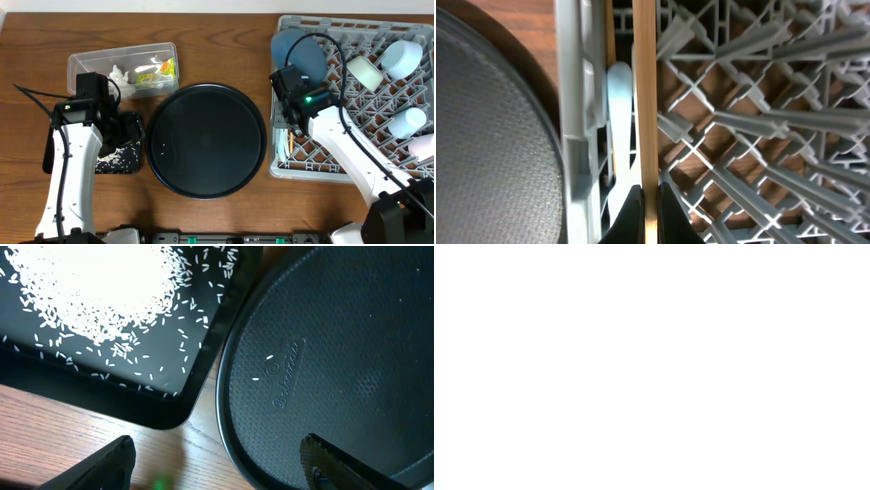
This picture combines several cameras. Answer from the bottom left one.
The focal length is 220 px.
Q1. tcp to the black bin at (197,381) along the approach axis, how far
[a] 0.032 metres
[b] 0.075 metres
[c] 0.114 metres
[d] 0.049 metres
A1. [c] 0.114 metres

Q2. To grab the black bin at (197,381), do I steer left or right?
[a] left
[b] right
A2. [a] left

